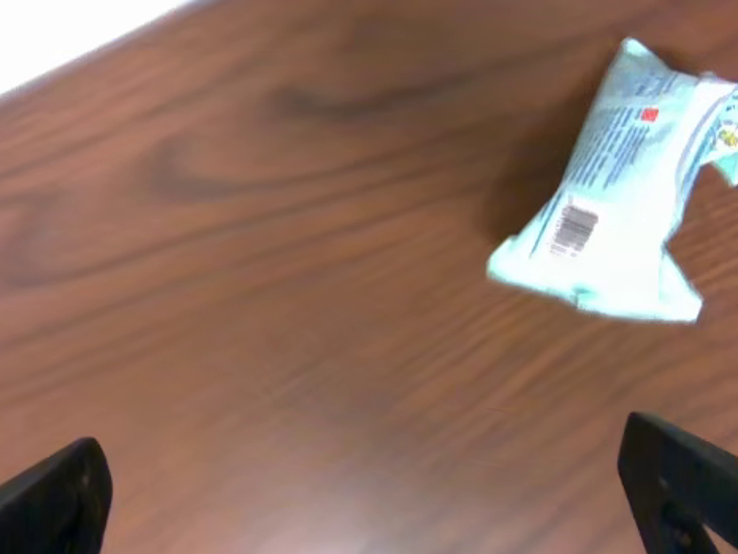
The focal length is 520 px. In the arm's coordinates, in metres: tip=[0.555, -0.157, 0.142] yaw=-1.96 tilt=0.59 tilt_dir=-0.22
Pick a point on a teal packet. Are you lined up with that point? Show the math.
Teal packet: pixel (668, 124)
Going straight down, the gripper lands at: (386, 405)
Gap right in the image ≈ 0.115 m
Gap up in the image ≈ 0.113 m
Image right, in the arm's axes = (cos(yaw), sin(yaw)) = (cos(-1.96), sin(-1.96)) = (-0.379, -0.925)
Image up, in the arm's axes = (-sin(yaw), cos(yaw)) = (0.925, -0.379)
Move = gap right × image right + gap up × image up = 0.115 × (-0.379, -0.925) + 0.113 × (0.925, -0.379) = (0.061, -0.149) m
New position = tip + move = (0.555, -0.157) + (0.061, -0.149) = (0.616, -0.306) m
Length of the move = √(0.061² + (-0.149)²) = 0.161 m
Lined up (within 0.02 m)? 0.161 ≥ 0.02, so no
